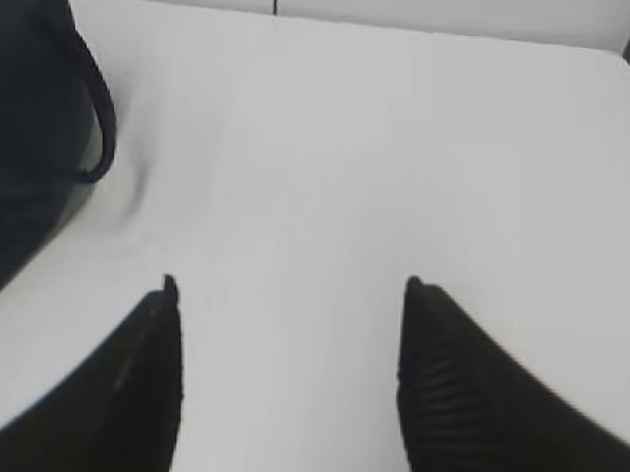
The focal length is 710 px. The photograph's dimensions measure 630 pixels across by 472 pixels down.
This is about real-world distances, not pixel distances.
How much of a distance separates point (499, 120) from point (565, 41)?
15.4 centimetres

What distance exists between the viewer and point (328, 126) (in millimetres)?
703

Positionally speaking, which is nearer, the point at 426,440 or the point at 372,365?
the point at 426,440

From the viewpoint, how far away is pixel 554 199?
0.649m

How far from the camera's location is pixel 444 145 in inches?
27.18

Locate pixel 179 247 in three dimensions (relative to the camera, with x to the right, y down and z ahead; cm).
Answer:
(-11.5, 1.0, 60.3)

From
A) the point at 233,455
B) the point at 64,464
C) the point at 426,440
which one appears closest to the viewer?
the point at 64,464

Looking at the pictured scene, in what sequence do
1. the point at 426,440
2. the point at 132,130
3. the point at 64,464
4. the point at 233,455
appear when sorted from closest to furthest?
the point at 64,464 → the point at 426,440 → the point at 233,455 → the point at 132,130

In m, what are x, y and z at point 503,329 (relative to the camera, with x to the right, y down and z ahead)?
(0.147, 0.073, 0.564)

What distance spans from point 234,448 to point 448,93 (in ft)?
1.407

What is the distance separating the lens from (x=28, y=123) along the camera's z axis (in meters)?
0.493

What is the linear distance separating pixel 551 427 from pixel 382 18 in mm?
764

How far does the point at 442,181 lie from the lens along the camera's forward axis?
0.660 meters

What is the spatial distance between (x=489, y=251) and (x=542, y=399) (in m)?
0.538

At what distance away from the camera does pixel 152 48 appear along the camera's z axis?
2.529 feet

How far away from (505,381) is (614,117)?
0.703 m

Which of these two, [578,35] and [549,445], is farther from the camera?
[578,35]

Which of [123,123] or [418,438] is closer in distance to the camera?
[418,438]

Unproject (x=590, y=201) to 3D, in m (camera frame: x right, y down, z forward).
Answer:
(0.248, -0.032, 0.649)

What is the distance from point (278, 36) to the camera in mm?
791

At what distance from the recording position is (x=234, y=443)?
1.641 ft

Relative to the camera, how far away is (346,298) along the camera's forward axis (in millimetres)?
577

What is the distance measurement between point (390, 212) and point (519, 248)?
11.3cm
